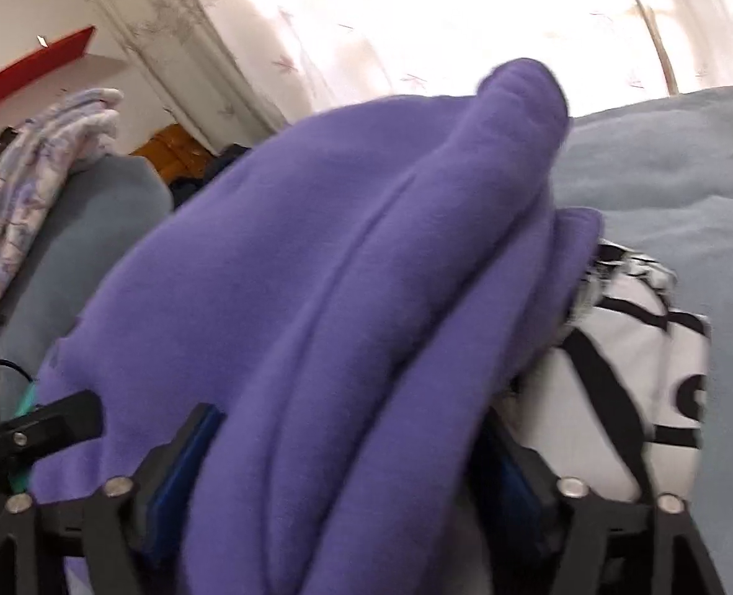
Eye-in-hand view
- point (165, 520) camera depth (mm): 65
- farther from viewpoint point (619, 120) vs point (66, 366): point (619, 120)
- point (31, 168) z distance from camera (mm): 404
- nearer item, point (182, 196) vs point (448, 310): point (448, 310)
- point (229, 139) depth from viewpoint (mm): 1140
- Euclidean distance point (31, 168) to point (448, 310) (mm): 668
